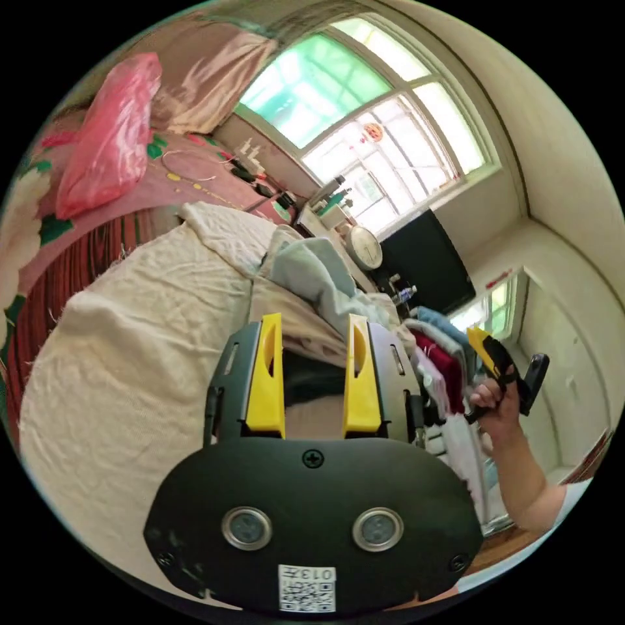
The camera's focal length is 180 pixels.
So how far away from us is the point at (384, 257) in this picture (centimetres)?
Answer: 128.6
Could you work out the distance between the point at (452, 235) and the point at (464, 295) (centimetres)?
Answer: 51.7
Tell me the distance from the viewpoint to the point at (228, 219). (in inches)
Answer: 15.3
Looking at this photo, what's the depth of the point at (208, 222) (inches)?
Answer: 12.8
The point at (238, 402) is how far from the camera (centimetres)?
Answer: 6.7
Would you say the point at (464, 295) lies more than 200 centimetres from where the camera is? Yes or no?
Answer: No.
